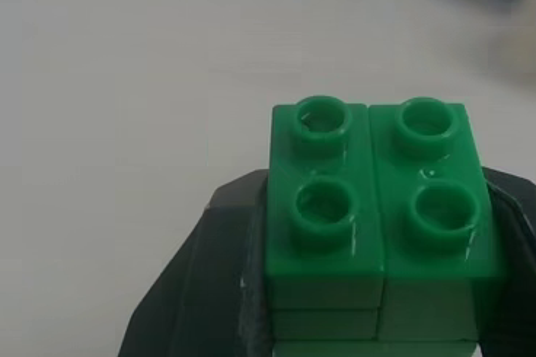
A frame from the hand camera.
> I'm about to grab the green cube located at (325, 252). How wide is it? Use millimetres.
15 millimetres
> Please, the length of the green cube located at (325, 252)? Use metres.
0.030 metres
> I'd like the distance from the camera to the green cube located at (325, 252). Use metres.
0.074 metres
